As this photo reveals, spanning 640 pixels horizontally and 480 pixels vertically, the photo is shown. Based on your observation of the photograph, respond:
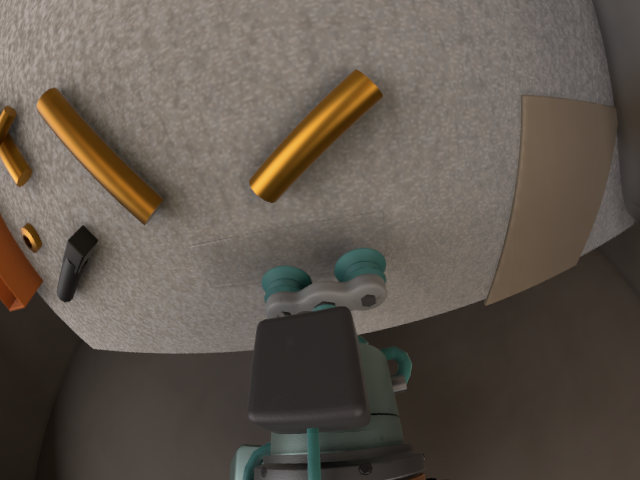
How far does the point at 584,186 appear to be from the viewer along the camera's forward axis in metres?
0.14

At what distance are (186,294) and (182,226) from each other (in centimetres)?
7.5

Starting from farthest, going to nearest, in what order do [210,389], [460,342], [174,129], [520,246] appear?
[210,389] > [460,342] > [520,246] > [174,129]

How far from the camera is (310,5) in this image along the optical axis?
82 mm

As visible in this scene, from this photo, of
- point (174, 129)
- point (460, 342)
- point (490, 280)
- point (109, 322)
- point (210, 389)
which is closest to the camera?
point (174, 129)

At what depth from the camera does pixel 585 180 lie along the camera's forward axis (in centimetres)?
13.5

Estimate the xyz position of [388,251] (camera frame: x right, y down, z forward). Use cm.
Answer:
(5.0, 0.8, 17.6)

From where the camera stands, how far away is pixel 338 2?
0.08 meters

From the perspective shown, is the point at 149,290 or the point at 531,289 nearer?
the point at 149,290

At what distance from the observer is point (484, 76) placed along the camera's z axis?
0.10 metres

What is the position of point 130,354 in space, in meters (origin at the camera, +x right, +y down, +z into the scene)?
(-1.284, 0.776, 1.188)

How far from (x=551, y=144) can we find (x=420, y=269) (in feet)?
0.51

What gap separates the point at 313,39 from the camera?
9.4 centimetres

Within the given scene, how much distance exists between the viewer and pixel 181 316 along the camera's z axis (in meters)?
0.21

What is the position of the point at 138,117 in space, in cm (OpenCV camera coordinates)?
(-11.0, -7.4, 10.7)

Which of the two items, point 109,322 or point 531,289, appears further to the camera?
point 531,289

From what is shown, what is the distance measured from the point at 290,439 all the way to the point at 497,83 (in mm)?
206

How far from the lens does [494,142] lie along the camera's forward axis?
12.6 centimetres

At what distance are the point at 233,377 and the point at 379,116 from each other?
1.21 meters

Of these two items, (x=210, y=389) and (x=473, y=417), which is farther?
(x=210, y=389)

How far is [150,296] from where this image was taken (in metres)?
0.20

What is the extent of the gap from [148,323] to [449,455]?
947 mm

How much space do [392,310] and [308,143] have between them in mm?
173
